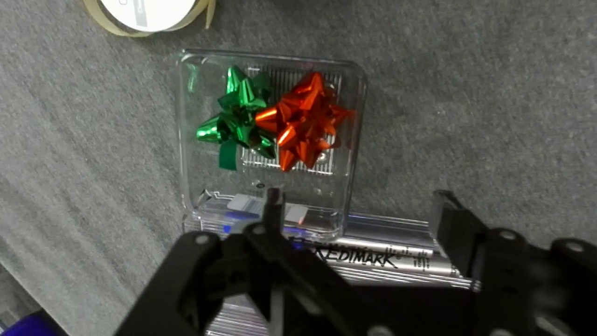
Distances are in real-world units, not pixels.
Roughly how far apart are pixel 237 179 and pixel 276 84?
90mm

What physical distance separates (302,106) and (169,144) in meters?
0.14

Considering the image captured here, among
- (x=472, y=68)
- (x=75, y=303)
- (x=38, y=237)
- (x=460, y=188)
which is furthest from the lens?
(x=75, y=303)

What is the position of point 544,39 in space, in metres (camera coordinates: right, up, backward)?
(0.149, 0.079, -0.210)

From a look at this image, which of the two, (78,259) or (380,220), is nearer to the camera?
(380,220)

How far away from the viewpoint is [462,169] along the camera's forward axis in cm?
24.8

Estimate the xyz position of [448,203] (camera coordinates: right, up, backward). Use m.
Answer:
(0.064, -0.015, -0.147)

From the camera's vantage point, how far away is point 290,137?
0.23m

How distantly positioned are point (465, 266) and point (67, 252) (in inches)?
16.21

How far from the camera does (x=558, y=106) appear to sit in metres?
0.22

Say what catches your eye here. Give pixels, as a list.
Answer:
- clear box (205, 182)

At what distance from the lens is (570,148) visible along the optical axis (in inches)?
8.99

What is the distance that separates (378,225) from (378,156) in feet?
0.19

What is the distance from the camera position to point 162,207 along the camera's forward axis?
326 millimetres

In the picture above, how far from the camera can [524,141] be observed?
0.763 ft

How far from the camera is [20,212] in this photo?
14.71 inches

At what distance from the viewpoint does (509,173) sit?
24.2cm

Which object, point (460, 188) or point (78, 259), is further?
point (78, 259)
